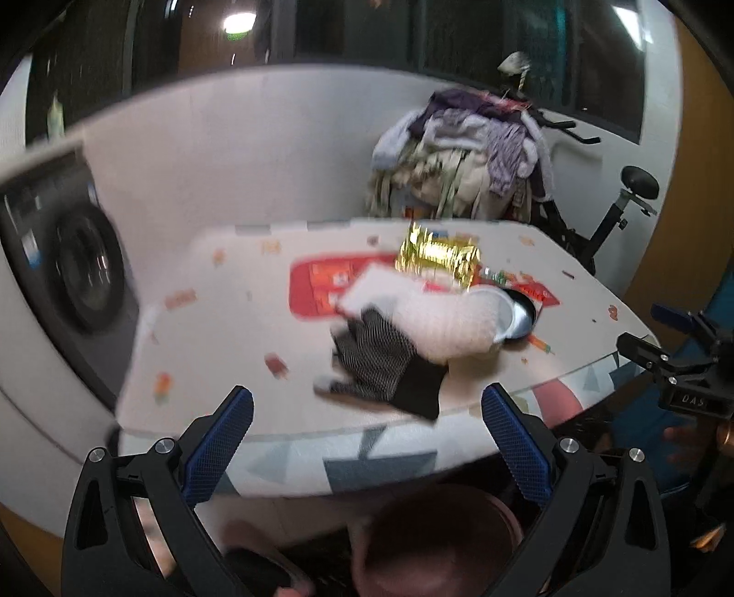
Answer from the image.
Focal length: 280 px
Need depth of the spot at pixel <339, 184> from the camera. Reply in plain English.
The camera is 1238 millimeters from the spot at pixel <339, 184>.
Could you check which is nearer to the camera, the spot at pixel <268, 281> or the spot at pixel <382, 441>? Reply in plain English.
The nearer one is the spot at pixel <382, 441>.
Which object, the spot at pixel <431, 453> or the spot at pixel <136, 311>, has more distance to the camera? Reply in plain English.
The spot at pixel <136, 311> is more distant.
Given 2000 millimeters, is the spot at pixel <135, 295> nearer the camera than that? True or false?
True
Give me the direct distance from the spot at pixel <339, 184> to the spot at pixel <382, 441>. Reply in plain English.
Straight line: 1205 millimeters.
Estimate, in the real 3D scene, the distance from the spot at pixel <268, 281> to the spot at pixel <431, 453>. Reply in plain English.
Estimated: 377 millimeters.
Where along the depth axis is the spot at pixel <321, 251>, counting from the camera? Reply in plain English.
I'd say 565 millimeters.
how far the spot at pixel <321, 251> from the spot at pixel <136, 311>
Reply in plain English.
Around 1159 millimeters, point to point.
